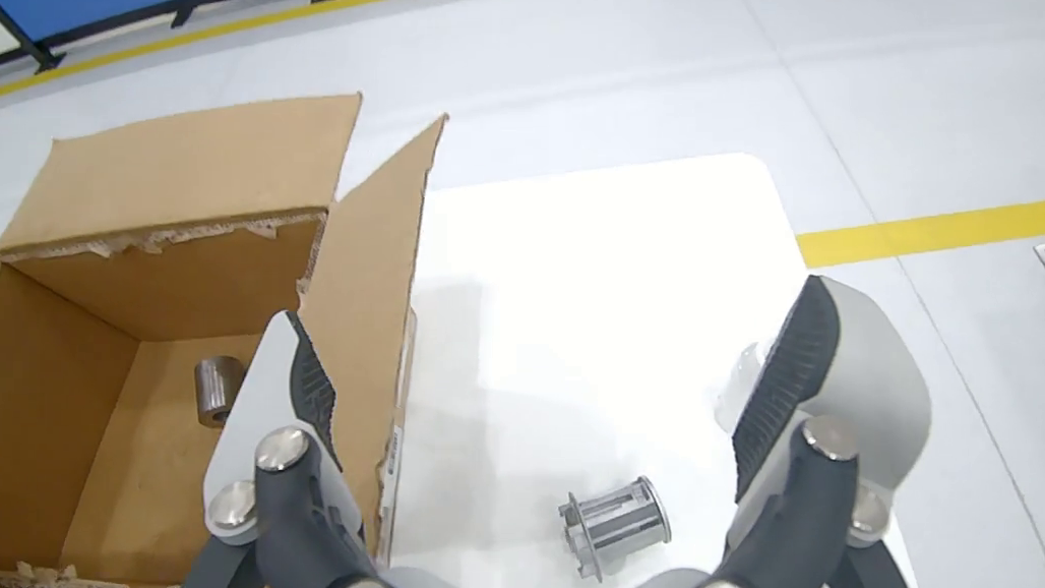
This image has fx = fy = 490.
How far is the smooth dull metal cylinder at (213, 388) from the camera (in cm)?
40.0
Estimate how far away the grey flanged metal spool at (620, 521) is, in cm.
32.7
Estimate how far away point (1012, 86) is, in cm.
138.2
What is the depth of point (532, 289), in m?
0.462
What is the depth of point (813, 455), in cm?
7.3
